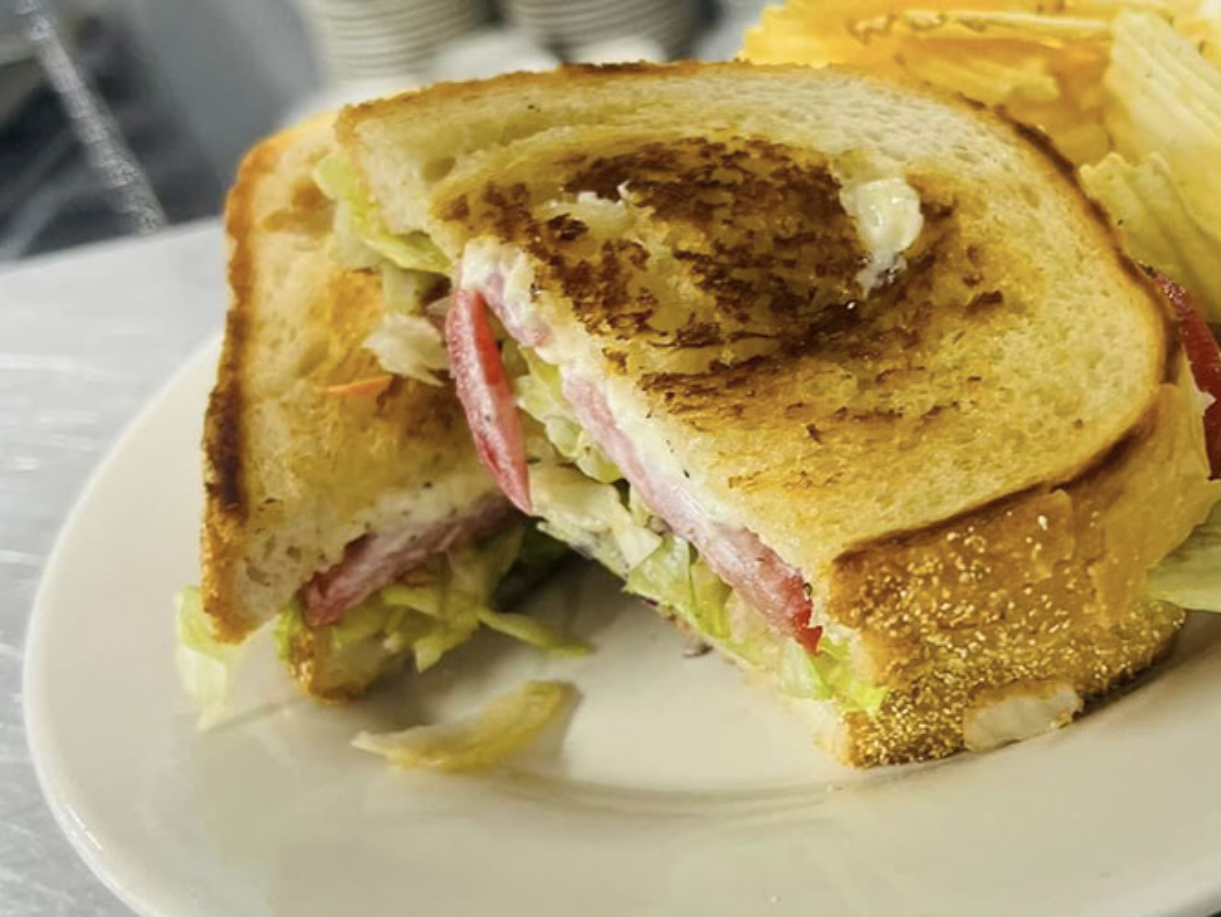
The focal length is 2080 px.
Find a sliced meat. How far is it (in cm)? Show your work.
Pixel: (701, 529)
Edge pixels: (561, 386), (818, 639)
Size in pixels = sqrt((818 - 561)^2 + (639 - 386)^2) = 361 px
True size: about 5.0 cm
Distance = focal length * true size / size in pixels = 2080 * 5.0 / 361 = 28.8 cm
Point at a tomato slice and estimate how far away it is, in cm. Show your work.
Pixel: (486, 395)
Edge pixels: (457, 292), (521, 510)
Size in pixels = sqrt((521 - 457)^2 + (510 - 292)^2) = 227 px
True size: about 3.5 cm
Distance = focal length * true size / size in pixels = 2080 * 3.5 / 227 = 32.1 cm
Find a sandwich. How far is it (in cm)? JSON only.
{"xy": [840, 386], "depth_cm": 28.4}
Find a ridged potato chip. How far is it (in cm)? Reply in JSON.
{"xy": [1214, 147], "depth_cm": 30.9}
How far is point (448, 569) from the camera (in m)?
0.334
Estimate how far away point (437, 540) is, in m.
0.335
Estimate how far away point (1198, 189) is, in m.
0.312
